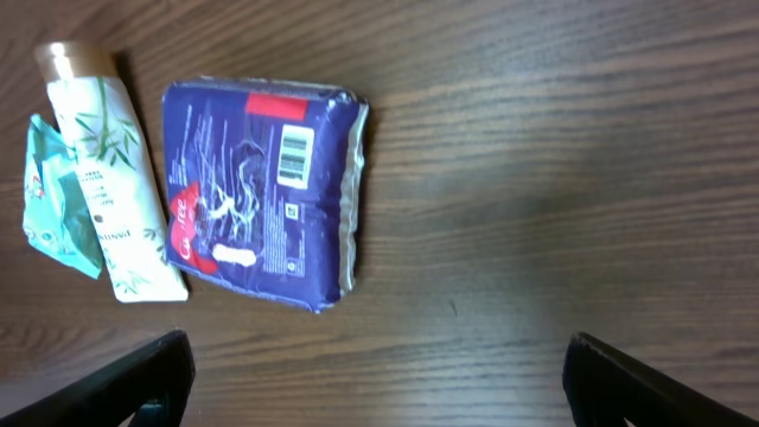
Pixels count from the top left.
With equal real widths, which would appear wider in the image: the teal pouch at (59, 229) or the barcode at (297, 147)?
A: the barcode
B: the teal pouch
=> A
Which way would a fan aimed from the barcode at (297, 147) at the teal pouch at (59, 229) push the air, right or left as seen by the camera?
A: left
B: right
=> A
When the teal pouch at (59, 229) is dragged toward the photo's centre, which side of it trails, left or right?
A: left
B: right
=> A
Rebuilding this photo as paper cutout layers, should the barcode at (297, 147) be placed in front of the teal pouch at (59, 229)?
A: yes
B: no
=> A
